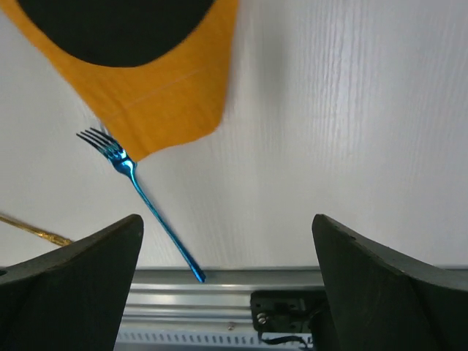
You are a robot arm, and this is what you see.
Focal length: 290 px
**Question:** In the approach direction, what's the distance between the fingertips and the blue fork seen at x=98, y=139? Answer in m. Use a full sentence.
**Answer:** For the fingertips to be even with the blue fork seen at x=98, y=139, the arm must advance 0.112m.

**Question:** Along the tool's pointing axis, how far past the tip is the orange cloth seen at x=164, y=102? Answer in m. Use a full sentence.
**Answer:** The approach-axis offset between the TCP and the orange cloth seen at x=164, y=102 is 0.113m.

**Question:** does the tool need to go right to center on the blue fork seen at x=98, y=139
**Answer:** no

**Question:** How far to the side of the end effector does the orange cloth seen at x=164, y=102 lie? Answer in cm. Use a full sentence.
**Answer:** Lining my fingers up with the orange cloth seen at x=164, y=102 takes a sideways move of 5.1cm left.

